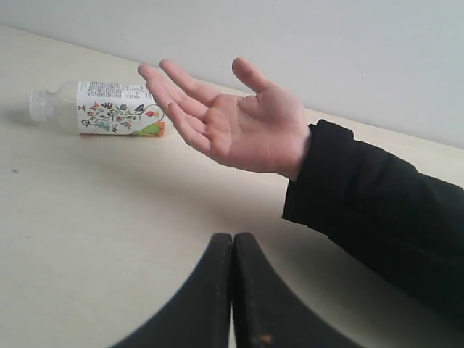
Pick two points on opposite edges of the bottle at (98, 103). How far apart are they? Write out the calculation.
True size ≈ 6.7 cm
Opposite edges: (97, 133), (99, 82)
Size in pixels = √((99 − 97)² + (133 − 82)²) = 51 px
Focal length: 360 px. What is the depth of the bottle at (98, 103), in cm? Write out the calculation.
Distance = focal length × true size ÷ size in pixels = 360 × 6.7 ÷ 51 = 47.3 cm
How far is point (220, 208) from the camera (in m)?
0.41
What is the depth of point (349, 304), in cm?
33.0
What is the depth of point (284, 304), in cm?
7.6
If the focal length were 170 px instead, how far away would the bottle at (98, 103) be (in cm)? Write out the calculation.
Distance = focal length × true size ÷ size in pixels = 170 × 6.7 ÷ 51 = 22.3 cm
